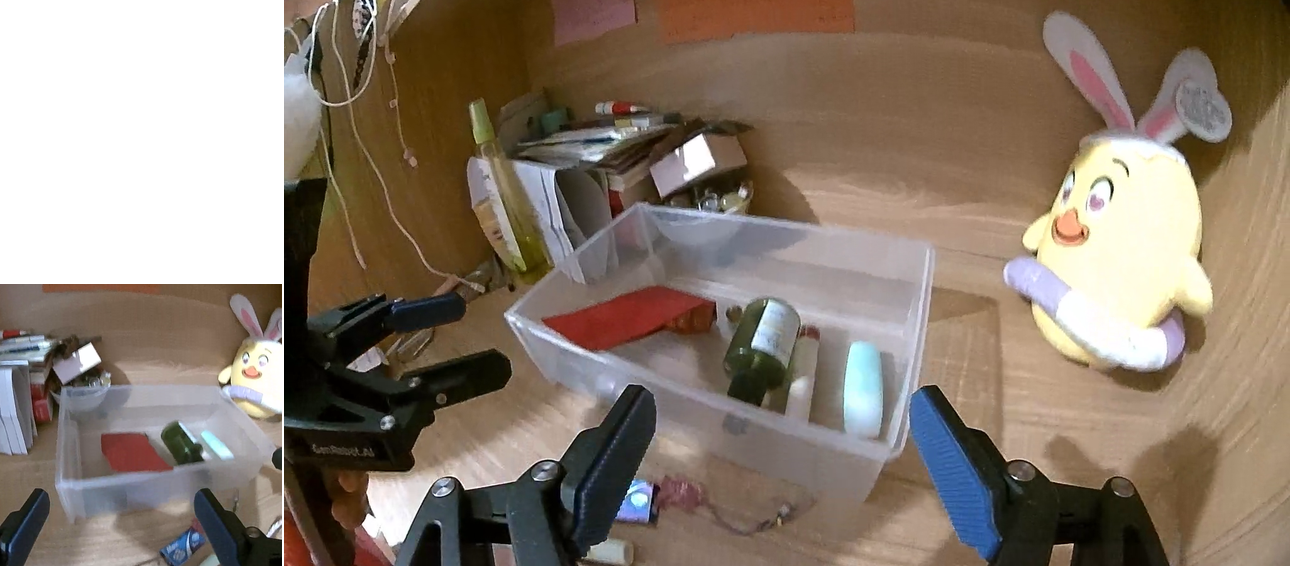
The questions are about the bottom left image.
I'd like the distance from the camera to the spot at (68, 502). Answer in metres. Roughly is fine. It's roughly 0.16 metres from the lens.
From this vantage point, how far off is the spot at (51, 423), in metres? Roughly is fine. I'd say 0.31 metres.
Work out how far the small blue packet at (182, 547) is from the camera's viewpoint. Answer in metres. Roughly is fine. It's about 0.18 metres away.
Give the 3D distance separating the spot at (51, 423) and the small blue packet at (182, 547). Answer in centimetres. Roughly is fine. ~27 centimetres
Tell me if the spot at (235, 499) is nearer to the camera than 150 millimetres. No
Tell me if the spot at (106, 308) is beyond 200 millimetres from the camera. Yes
